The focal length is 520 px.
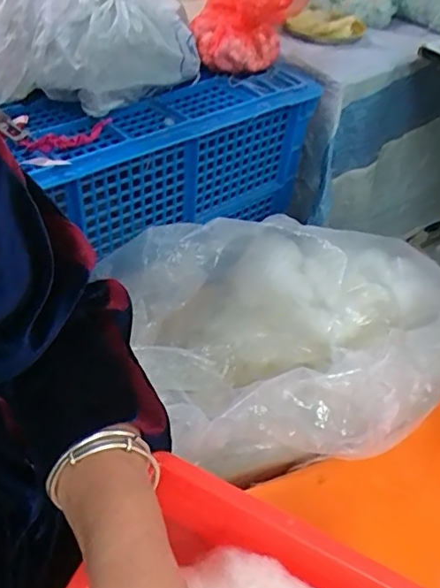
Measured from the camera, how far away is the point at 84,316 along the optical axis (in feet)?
1.190

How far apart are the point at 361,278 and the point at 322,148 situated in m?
0.216

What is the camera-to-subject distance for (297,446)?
0.565 m

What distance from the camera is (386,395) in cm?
59.5

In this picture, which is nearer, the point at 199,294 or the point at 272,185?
the point at 199,294

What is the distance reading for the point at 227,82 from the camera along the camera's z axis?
0.709m

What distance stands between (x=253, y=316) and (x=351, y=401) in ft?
0.610

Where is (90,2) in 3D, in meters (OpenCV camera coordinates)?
(-0.140, -0.313, 0.554)

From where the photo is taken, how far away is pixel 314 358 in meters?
0.706

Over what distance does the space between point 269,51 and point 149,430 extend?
554 millimetres

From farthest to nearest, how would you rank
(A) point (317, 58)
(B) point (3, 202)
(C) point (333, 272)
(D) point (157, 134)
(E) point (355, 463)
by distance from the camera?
(A) point (317, 58), (C) point (333, 272), (D) point (157, 134), (E) point (355, 463), (B) point (3, 202)

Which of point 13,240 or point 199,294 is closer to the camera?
point 13,240

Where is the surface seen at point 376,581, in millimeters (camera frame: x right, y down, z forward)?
(98, 182, 339)

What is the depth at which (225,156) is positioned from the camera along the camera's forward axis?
27.81 inches

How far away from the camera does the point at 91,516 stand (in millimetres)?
264

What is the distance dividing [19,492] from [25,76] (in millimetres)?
470

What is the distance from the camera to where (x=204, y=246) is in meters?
0.612

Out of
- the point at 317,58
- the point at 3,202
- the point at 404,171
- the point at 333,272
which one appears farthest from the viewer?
the point at 404,171

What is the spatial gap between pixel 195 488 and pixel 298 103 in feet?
1.852

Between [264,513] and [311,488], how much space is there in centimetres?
22.8

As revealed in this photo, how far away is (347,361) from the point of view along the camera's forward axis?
0.660m

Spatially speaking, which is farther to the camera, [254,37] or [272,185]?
[272,185]

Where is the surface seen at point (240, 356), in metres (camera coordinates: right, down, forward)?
(0.026, 0.084, 0.701)
